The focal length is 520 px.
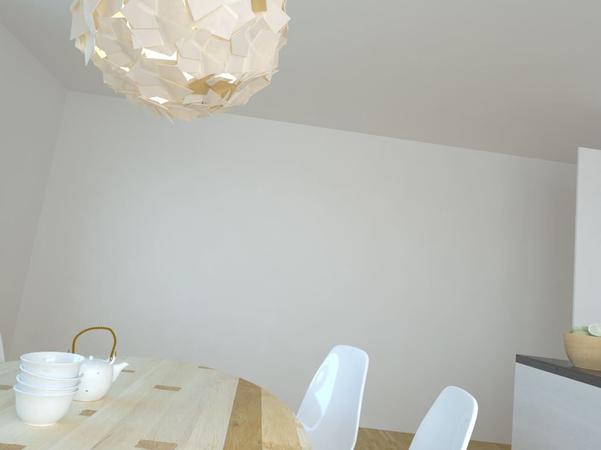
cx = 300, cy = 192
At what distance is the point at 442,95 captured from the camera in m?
3.95

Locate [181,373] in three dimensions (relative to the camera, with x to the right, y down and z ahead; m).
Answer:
(-0.50, 0.75, 2.16)

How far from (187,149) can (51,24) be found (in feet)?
5.50

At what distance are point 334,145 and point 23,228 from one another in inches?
113

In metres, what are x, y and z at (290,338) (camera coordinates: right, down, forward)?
(-0.09, 1.33, 4.71)

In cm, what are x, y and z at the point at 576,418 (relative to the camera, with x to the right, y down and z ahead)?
(110, 90, 208)

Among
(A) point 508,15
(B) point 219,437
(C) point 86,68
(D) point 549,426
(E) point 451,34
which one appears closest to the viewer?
(B) point 219,437

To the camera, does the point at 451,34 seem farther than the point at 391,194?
No

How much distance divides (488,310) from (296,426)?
3.79 metres

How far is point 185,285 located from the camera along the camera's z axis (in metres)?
4.72

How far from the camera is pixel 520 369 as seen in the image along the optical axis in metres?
2.55

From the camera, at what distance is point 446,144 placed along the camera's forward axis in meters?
5.10

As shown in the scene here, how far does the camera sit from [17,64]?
3966mm

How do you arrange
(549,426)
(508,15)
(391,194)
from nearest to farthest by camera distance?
(549,426), (508,15), (391,194)

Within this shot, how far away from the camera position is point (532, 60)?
127 inches

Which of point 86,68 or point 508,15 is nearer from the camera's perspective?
point 508,15

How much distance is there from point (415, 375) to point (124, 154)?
3379mm

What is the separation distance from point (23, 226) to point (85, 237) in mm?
516

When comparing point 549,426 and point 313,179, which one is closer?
point 549,426

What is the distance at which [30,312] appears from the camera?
180 inches

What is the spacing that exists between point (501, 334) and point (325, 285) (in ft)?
5.63

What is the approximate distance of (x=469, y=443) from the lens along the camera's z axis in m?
4.55

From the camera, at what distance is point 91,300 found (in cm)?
463
